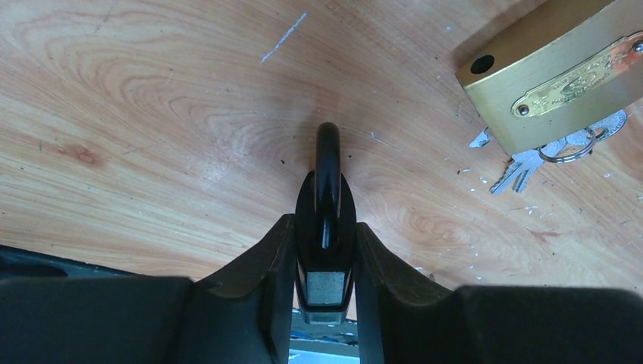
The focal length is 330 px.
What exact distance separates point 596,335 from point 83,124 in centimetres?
16.1

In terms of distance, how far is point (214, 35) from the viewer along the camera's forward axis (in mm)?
102

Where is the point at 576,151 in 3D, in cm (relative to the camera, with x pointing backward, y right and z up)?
(-15.1, 11.6, 1.6)

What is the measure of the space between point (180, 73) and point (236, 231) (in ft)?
0.35

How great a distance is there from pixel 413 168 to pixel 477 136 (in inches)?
1.22

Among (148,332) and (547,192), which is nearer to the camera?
(148,332)

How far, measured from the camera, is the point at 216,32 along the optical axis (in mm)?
102

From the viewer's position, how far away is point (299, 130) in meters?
0.13

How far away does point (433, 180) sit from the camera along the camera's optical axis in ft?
0.54

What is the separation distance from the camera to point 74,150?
13.9 centimetres

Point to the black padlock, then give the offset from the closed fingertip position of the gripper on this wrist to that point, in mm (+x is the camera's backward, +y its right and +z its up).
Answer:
(326,208), offset (38, 0, 11)

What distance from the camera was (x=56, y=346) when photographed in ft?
0.10

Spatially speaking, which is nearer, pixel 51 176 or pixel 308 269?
pixel 308 269

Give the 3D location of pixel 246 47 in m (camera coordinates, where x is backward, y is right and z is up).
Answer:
(-0.106, -0.026, 0.045)

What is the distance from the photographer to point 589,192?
17.7cm

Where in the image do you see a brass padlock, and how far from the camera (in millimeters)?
(553, 76), 99 millimeters

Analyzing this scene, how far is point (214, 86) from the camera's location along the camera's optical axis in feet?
0.38

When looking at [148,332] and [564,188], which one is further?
[564,188]

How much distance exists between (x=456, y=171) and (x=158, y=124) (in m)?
0.13
